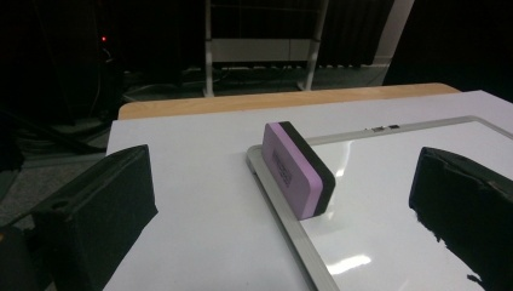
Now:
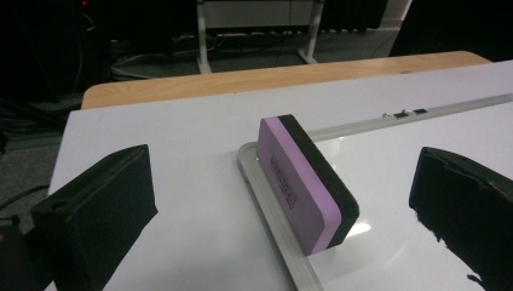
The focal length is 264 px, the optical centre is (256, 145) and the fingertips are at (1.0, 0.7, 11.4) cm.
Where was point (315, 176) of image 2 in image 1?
[305, 159]
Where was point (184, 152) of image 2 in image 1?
[203, 152]
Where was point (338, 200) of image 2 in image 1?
[320, 174]
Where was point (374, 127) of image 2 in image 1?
[356, 137]
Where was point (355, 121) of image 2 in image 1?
[341, 133]
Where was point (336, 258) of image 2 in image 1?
[322, 223]
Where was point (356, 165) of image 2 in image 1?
[339, 163]
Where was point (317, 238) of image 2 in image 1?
[305, 202]
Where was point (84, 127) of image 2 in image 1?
[122, 134]
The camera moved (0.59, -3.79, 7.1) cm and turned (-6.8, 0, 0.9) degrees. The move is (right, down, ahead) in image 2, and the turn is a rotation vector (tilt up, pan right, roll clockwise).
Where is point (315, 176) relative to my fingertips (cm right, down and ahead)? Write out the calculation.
Match in image 1: (305, 159)
Lens distortion: small
Corrected for the turn = (305, 159) rotated by (6.8, 0, -0.9) degrees = (305, 127)
Disparity in y = 127 − 176 = -49 px
Pixels from centre = 127 − 145 = -18 px
Depth = (focal length × move down − pixels from centre × move ahead) / disparity = (264 × (-3.79) − (-18) × 7.1) / (-49) = (-1000.56 − (-127.8)) / (-49) = -872.76 / (-49) = 17.8 cm
Right of the camera = (x − centre x) × depth / focal length = (315 − 256) × 17.8 / 264 = 4.0 cm
Down from the camera = (y − centre y) × depth / focal length = (176 − 145) × 17.8 / 264 = 2.1 cm
Offset = (right, down, depth) − fingertips = (4.0, 2.1, 17.8) − (1.0, 0.7, 11.4) = (3.0, 1.4, 6.4) cm
Between the fingers? no
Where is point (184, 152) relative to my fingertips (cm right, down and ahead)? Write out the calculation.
Match in image 1: (203, 152)
Lens distortion: small
Corrected for the turn = (203, 152) rotated by (6.8, 0, -0.9) degrees = (203, 121)
Disparity in y = 121 − 152 = -31 px
Pixels from centre = 121 − 145 = -24 px
Depth = (focal length × move down − pixels from centre × move ahead) / disparity = (264 × (-3.79) − (-24) × 7.1) / (-31) = (-1000.56 − (-170.4)) / (-31) = -830.16 / (-31) = 26.8 cm
Right of the camera = (x − centre x) × depth / focal length = (184 − 256) × 26.8 / 264 = -7.3 cm
Down from the camera = (y − centre y) × depth / focal length = (152 − 145) × 26.8 / 264 = 0.7 cm
Offset = (right, down, depth) − fingertips = (-7.3, 0.7, 26.8) − (1.0, 0.7, 11.4) = (-8.3, 0.0, 15.4) cm
Between the fingers? no
